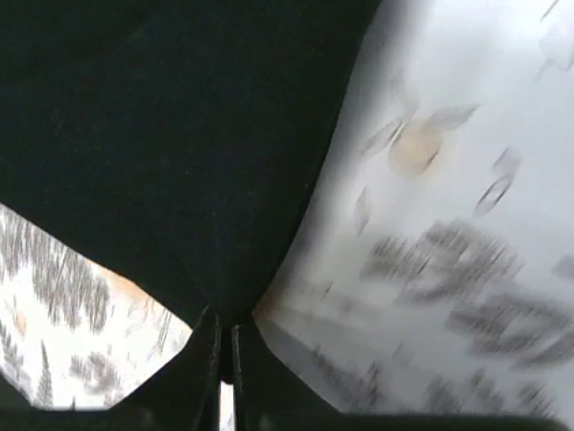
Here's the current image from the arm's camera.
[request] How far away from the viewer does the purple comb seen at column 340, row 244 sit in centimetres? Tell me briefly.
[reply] I can't see the purple comb here.
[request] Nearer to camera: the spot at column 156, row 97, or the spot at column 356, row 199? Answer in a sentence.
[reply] Of the spot at column 356, row 199 and the spot at column 156, row 97, the one nearer the lens is the spot at column 356, row 199.
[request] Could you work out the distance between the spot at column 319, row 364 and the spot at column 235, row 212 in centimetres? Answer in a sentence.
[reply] The vector from the spot at column 319, row 364 to the spot at column 235, row 212 has a length of 4.7 cm.
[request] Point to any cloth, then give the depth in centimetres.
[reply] column 138, row 93, 15.6 cm
